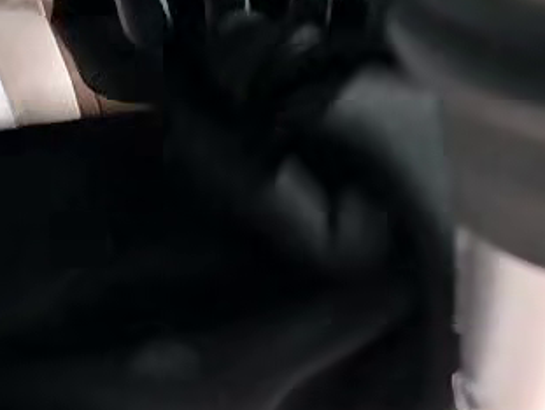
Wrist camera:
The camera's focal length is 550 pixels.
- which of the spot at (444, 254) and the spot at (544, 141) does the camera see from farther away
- The spot at (444, 254)
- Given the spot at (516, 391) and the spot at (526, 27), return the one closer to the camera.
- The spot at (526, 27)
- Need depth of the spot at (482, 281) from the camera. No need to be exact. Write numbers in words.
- Nine centimetres
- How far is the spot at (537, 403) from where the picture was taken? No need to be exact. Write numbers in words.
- Ten centimetres
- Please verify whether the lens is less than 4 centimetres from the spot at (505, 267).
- No
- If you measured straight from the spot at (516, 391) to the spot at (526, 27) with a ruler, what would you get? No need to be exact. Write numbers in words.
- Seven centimetres
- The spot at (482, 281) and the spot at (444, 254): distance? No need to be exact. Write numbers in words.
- Four centimetres
